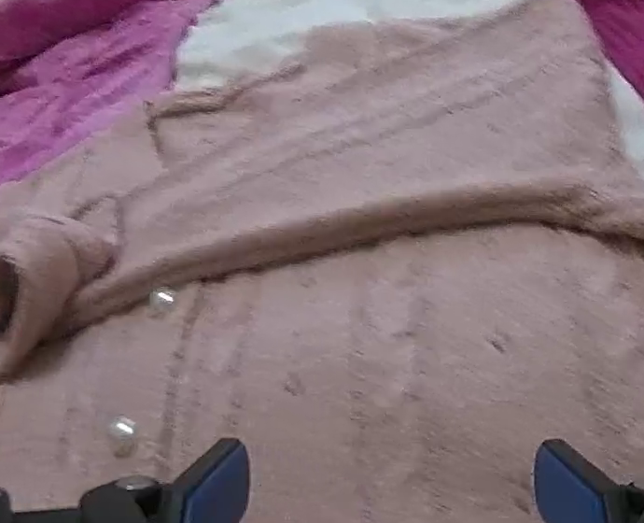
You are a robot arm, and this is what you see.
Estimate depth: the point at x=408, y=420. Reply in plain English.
About 7.7 inches from the camera.
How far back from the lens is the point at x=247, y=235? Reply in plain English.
The point at x=247, y=235 sits about 10.9 inches away.
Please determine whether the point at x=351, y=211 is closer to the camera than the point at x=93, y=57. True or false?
true
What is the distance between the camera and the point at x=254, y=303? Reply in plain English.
Close to 10.3 inches.
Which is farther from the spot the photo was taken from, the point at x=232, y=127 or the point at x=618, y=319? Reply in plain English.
The point at x=232, y=127 is the farther one.
